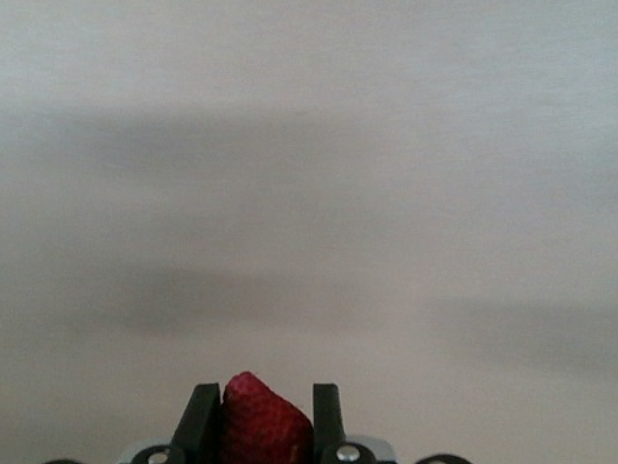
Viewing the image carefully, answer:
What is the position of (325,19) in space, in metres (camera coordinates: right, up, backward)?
(0.008, 0.105, -0.258)

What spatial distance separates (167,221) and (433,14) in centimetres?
17.5

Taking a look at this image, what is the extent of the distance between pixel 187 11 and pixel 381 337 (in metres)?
0.201

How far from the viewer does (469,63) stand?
256 millimetres

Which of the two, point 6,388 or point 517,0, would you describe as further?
point 6,388

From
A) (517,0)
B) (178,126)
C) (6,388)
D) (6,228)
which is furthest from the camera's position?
(6,388)

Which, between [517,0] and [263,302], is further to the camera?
[263,302]

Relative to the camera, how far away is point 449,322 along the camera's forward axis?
11.30 inches

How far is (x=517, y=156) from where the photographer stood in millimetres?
263

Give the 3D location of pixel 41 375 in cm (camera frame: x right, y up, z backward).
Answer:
(-16.5, -8.9, -32.3)

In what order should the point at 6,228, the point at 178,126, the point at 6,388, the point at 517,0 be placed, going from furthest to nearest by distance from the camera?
the point at 6,388 > the point at 6,228 > the point at 178,126 > the point at 517,0

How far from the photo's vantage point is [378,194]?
27.6 cm

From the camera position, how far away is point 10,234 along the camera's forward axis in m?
0.303

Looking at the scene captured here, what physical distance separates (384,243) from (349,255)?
1.9 cm

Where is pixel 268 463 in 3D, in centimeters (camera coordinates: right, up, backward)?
(-1.1, -6.1, -14.0)

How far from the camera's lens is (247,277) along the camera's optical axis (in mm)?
294

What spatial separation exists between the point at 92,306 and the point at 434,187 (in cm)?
20.6

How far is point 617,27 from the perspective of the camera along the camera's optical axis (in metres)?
0.245

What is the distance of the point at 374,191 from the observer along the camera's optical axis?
0.903ft

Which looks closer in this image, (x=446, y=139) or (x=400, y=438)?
(x=446, y=139)

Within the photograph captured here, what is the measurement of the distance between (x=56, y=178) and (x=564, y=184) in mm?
271

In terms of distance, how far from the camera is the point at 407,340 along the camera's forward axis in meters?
0.292
